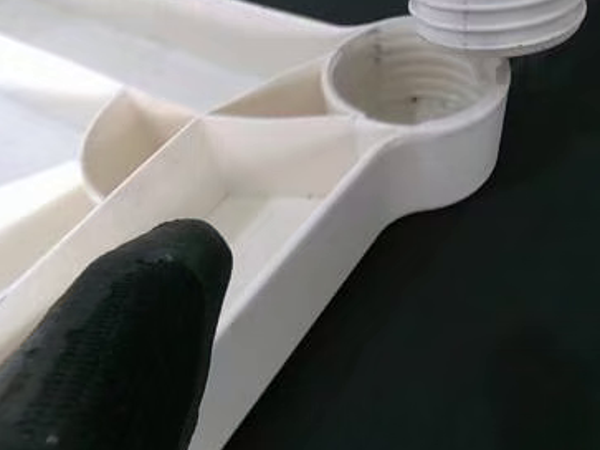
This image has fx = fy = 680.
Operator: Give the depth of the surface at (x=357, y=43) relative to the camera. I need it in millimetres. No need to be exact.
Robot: 263
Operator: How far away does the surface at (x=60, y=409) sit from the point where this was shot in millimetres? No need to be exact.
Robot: 68
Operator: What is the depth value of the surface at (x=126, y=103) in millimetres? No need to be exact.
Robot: 267
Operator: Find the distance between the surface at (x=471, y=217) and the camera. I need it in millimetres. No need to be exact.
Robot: 249
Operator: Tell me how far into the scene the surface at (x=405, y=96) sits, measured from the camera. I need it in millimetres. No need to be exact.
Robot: 272
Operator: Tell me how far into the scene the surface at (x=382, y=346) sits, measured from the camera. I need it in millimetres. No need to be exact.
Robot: 220
